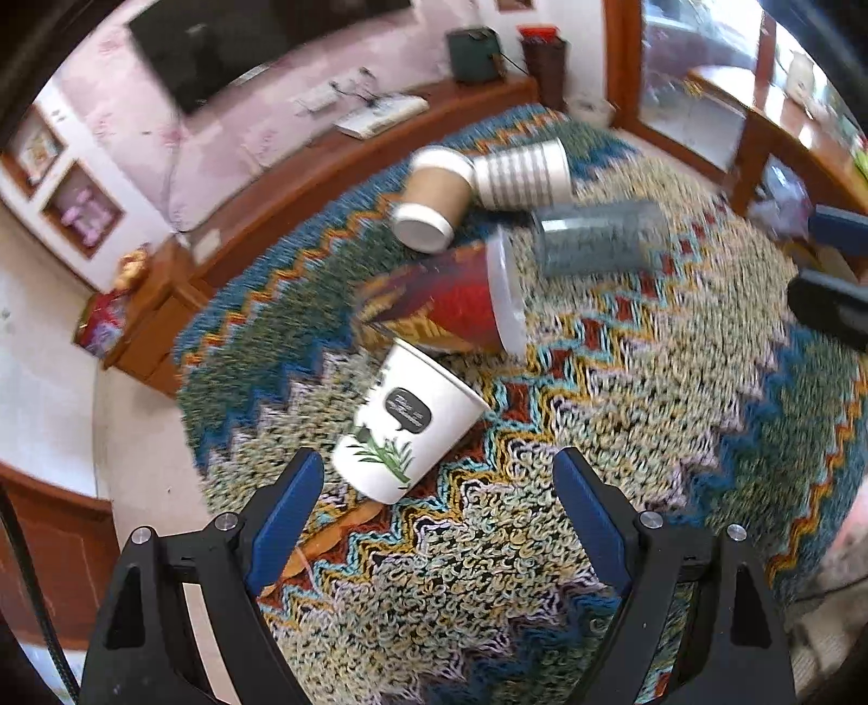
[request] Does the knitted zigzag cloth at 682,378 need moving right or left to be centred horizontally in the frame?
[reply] left
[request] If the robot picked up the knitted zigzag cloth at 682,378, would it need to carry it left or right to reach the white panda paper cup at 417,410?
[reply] left
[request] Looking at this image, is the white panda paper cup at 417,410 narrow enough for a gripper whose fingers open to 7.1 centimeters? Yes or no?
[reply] Yes
